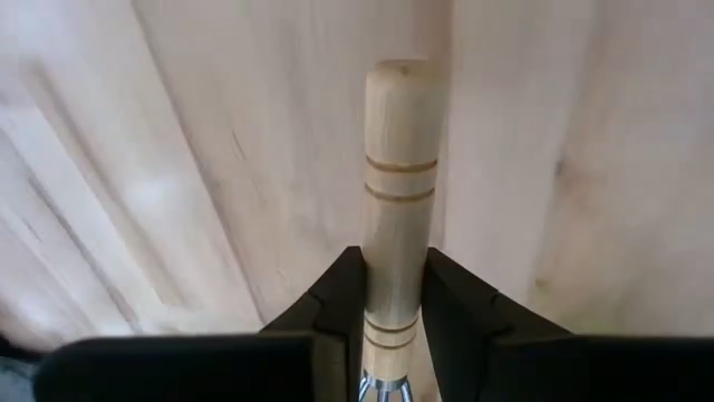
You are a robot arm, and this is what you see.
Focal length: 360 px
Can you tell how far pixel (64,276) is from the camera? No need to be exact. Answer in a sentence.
Pixel (64,276) appears at a camera distance of 13 inches.
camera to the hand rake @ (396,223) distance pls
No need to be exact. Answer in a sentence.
The distance from the camera to the hand rake @ (396,223) is 3 inches.
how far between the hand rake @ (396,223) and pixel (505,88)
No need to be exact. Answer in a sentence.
The direct distance between the hand rake @ (396,223) and pixel (505,88) works out to 4 inches.
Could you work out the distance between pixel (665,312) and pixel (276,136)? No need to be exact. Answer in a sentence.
The vector from pixel (665,312) to pixel (276,136) has a length of 9 inches.
